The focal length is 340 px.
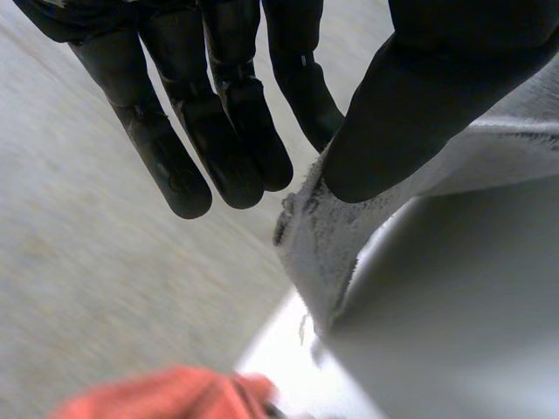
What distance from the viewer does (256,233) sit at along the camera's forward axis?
58.5 cm

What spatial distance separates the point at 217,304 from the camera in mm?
576

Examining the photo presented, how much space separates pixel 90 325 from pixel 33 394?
0.133 metres

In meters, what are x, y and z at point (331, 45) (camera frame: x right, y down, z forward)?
(0.098, -0.321, 0.657)

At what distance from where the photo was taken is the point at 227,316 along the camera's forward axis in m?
0.578

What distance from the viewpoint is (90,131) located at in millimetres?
544

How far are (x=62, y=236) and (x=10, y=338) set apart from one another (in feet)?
0.586

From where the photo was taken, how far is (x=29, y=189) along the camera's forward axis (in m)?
0.529

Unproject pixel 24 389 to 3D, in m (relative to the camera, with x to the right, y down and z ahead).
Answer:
(-0.400, 0.277, 0.531)

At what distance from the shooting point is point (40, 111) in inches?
21.03

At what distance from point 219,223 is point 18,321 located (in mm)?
347

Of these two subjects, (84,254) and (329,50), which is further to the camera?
(329,50)

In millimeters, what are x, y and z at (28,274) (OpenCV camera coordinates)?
(-394, 97, 531)

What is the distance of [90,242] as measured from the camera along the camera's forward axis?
1.781ft

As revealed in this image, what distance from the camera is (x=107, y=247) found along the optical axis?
0.547m

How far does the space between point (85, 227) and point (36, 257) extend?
87mm

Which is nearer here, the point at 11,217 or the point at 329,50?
the point at 11,217

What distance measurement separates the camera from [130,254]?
1.811 feet

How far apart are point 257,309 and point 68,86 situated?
1.555 ft

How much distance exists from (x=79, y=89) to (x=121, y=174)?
150 millimetres
